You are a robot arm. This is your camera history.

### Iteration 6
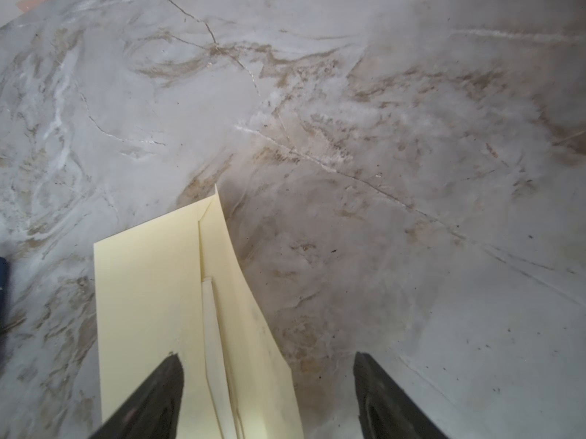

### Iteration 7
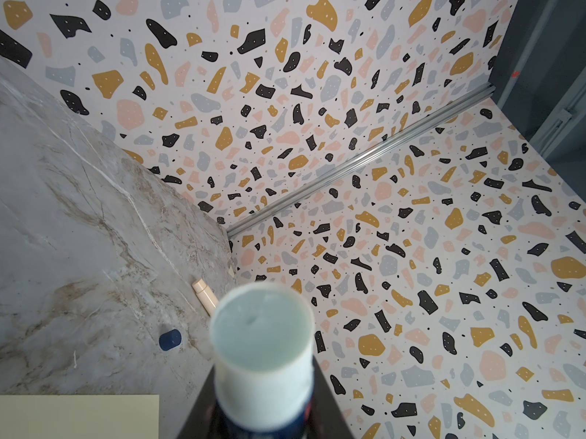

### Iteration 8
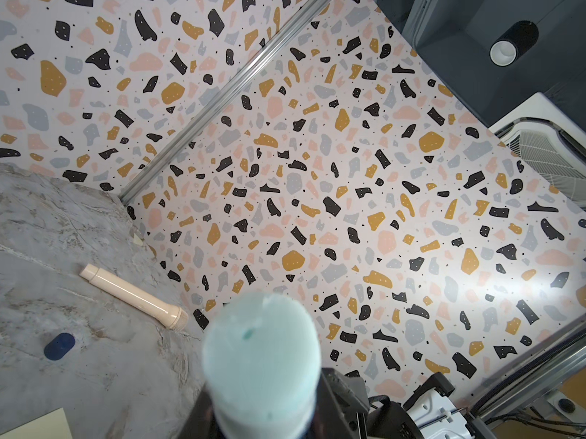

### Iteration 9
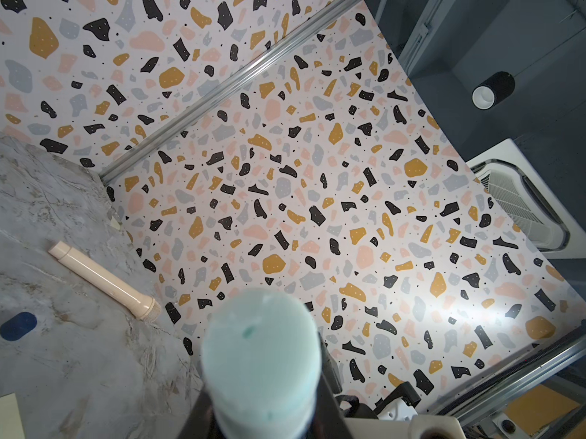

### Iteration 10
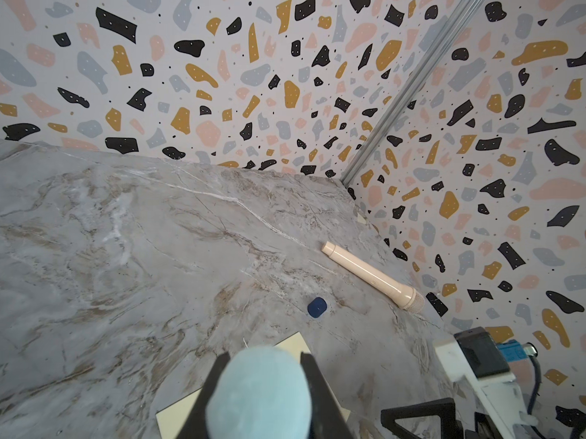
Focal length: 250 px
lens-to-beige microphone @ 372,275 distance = 538mm
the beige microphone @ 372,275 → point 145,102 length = 556mm
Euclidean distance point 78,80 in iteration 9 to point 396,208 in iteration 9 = 831mm
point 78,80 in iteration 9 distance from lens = 479mm
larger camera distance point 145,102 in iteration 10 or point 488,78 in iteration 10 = point 488,78 in iteration 10
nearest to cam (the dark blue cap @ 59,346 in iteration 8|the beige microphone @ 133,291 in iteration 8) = the dark blue cap
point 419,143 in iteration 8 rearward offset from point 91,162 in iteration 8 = 151mm
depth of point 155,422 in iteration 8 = 58mm
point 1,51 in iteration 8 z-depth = 355mm
